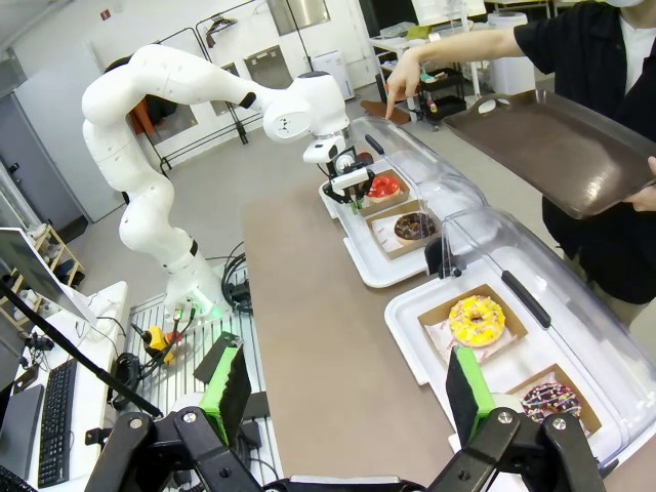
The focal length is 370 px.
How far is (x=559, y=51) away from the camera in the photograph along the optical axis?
0.51 m

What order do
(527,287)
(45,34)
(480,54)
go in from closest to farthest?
1. (527,287)
2. (480,54)
3. (45,34)

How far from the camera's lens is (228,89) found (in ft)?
2.40

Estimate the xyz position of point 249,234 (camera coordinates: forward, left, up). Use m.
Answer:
(1.014, 0.220, 0.056)

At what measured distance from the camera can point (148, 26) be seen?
286.1 cm

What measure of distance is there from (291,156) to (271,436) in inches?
107.27

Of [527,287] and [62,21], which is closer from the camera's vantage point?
[527,287]

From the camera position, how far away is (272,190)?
2801 millimetres

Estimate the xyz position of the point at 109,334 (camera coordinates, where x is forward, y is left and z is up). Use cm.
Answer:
(101.7, 69.2, -25.1)

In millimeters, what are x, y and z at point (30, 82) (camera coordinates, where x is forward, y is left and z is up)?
(2647, 3069, 1762)

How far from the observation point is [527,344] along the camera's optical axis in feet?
1.77

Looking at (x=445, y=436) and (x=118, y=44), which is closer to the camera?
(x=445, y=436)

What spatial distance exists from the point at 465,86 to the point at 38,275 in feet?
11.20

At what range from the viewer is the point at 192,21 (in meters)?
2.98

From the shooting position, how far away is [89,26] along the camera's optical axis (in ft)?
8.60

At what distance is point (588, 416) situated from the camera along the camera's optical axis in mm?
401

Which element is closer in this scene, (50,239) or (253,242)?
(253,242)

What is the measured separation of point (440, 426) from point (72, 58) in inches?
163.03

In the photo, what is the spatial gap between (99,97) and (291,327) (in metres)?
0.63

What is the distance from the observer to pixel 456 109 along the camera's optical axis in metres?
2.89

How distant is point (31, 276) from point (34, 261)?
13.1cm

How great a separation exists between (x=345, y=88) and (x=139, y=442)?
414.4cm

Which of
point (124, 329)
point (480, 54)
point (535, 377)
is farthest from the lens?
point (124, 329)
